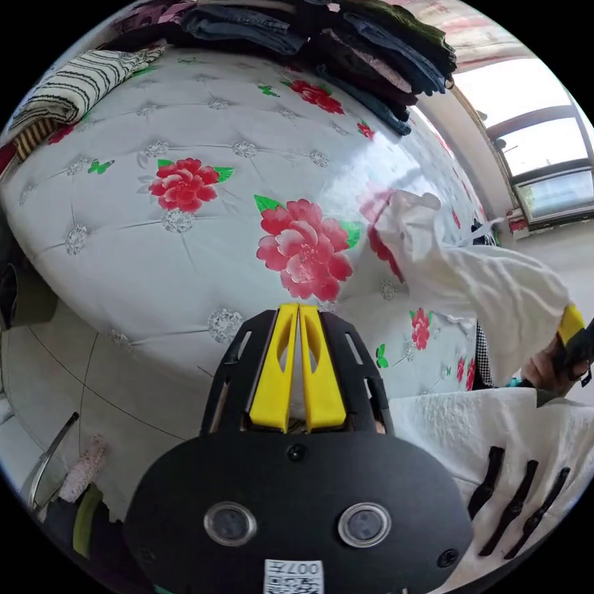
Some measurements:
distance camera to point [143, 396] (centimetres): 13.0
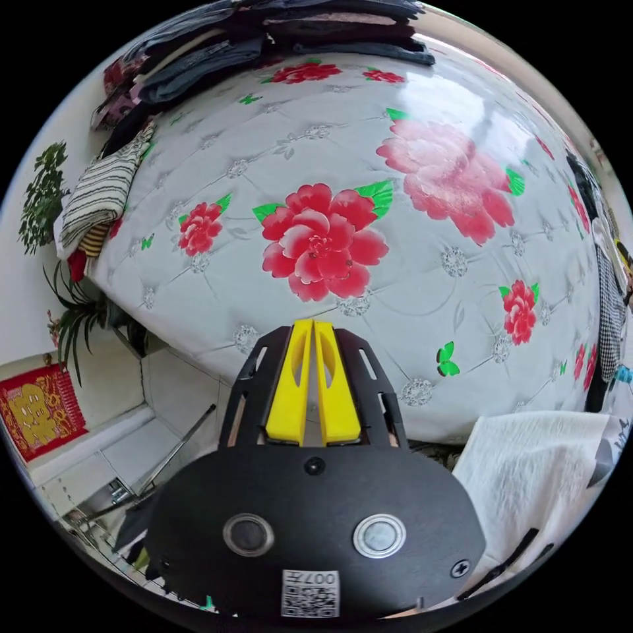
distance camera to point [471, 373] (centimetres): 15.9
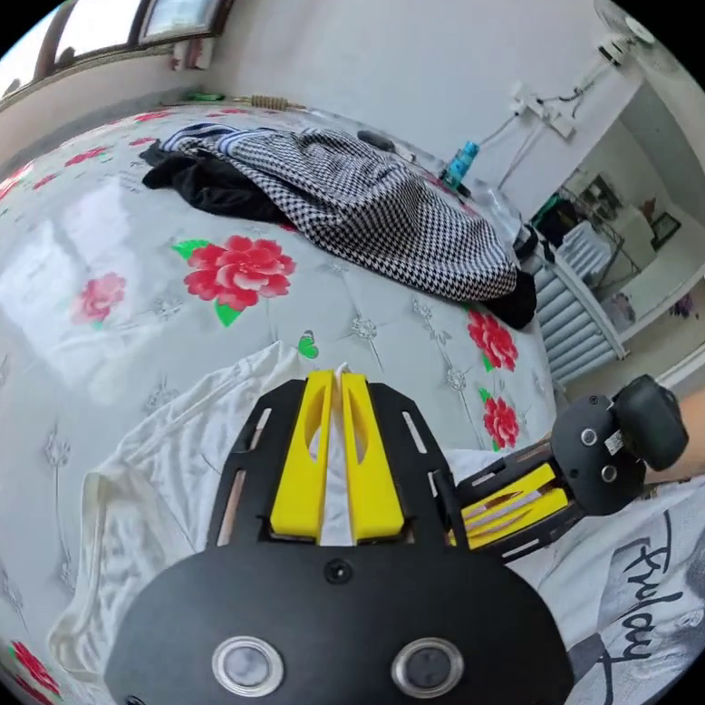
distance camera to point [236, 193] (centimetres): 35.0
